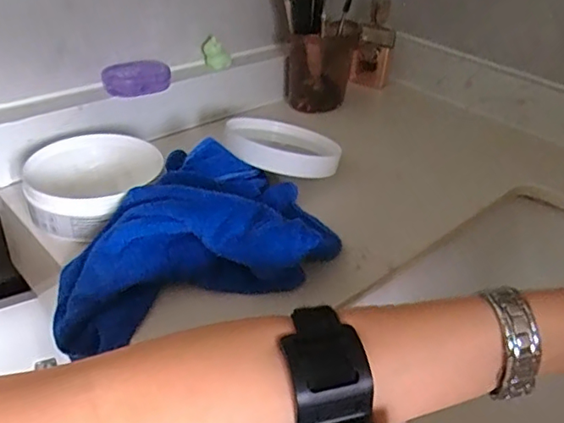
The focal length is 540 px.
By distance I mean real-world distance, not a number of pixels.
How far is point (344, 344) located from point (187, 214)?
0.148m

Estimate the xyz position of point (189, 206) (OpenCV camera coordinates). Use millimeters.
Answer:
(-59, -4, 349)

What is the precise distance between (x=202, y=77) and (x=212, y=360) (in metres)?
0.361

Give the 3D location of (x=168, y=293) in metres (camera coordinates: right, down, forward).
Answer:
(-0.071, 0.052, 0.342)

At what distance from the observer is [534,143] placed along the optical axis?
22.66 inches

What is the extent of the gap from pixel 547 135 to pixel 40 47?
494mm

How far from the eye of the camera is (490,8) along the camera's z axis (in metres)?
0.616

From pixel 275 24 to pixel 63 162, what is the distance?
28.8cm

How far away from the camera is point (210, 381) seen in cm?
23.4

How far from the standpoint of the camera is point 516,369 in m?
0.257

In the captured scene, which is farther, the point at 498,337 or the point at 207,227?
the point at 207,227

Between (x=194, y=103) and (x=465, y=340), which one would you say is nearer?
(x=465, y=340)

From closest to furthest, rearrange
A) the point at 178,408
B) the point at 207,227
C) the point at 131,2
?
1. the point at 178,408
2. the point at 207,227
3. the point at 131,2

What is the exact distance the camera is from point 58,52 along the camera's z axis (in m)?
0.452

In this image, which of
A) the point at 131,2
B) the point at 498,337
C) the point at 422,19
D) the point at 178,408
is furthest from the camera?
the point at 422,19

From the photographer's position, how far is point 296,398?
232 millimetres

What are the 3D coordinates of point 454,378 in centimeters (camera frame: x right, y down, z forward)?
(8.1, 7.9, 25.6)

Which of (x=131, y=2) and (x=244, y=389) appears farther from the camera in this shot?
(x=131, y=2)

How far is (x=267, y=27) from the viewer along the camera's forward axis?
594 mm

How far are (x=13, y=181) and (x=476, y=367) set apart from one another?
14.97 inches

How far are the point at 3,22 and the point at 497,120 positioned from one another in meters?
0.496

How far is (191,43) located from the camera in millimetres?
542

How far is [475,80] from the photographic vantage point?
630mm
